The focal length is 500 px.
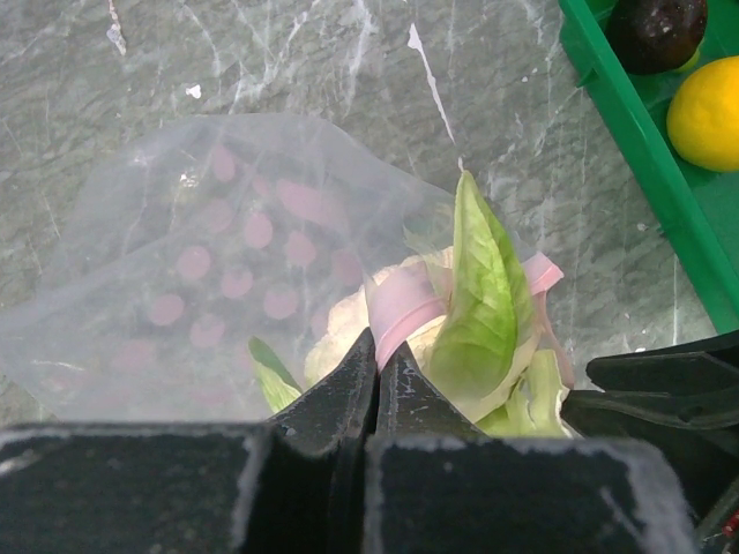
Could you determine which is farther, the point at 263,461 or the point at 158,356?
the point at 158,356

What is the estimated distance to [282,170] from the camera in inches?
15.45

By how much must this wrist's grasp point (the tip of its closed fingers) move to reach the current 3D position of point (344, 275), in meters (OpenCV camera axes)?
(-0.023, -0.020, 0.234)

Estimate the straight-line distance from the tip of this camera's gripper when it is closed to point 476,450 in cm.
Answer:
11.7

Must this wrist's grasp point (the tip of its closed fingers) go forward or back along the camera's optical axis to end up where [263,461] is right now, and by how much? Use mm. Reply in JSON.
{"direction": "back", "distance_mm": 113}

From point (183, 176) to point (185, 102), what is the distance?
0.06m

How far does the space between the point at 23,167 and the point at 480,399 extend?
0.41 metres

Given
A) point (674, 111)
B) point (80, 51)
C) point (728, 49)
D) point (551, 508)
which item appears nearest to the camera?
point (551, 508)

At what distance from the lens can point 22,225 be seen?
0.41 metres

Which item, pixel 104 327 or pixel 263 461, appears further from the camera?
pixel 104 327

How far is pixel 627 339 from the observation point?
0.36 meters

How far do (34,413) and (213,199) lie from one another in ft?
0.70

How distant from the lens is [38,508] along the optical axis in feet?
0.11

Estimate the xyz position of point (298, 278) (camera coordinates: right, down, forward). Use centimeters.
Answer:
(-5.3, 0.1, 38.6)

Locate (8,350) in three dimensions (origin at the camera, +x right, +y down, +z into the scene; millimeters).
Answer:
(-278, 57, 403)

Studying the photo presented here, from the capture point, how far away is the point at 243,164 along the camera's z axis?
15.57 inches

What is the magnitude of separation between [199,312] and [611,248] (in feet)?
1.05

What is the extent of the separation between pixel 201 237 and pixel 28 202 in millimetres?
141

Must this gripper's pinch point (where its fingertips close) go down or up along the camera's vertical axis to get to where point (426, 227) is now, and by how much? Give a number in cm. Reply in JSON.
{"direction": "up", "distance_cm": 5.6}

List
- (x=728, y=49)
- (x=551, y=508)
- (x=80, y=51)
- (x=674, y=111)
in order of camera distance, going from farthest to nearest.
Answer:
(x=80, y=51), (x=728, y=49), (x=674, y=111), (x=551, y=508)

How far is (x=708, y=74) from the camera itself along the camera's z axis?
1.021 feet

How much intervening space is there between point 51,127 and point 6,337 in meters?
0.17

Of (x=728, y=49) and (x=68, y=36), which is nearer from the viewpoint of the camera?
(x=728, y=49)

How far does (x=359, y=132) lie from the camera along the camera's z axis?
389 mm

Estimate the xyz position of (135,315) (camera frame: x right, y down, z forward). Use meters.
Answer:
(-0.179, 0.030, 0.396)

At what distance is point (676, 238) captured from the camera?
344mm

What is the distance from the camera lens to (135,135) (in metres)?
0.40
